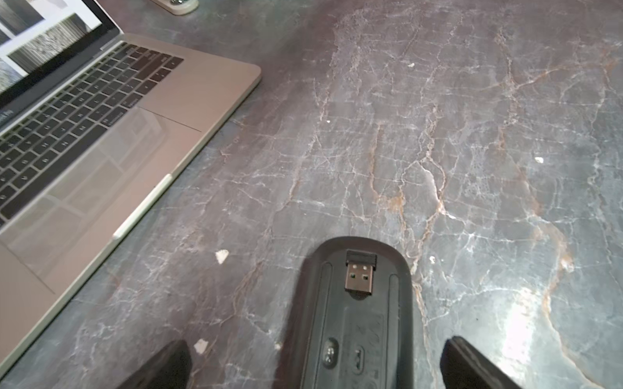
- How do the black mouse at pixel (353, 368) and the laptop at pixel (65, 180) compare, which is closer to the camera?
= black mouse
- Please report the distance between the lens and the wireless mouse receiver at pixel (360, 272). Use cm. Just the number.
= 12.6
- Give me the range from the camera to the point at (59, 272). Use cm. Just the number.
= 17.1
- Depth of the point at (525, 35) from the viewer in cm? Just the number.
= 23.8
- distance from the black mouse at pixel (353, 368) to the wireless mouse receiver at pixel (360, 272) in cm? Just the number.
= 3.8
